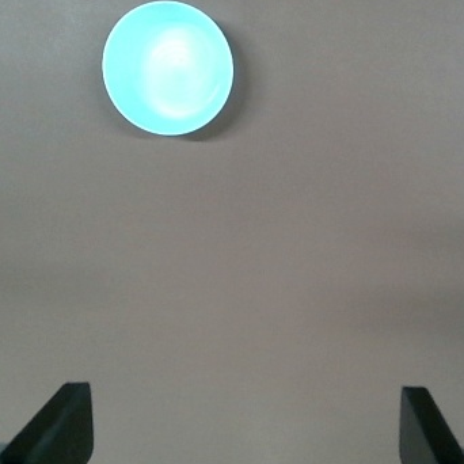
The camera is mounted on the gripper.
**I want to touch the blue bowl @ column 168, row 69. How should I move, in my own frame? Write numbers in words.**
Left: ten centimetres, up: fifteen centimetres, forward: thirty-six centimetres

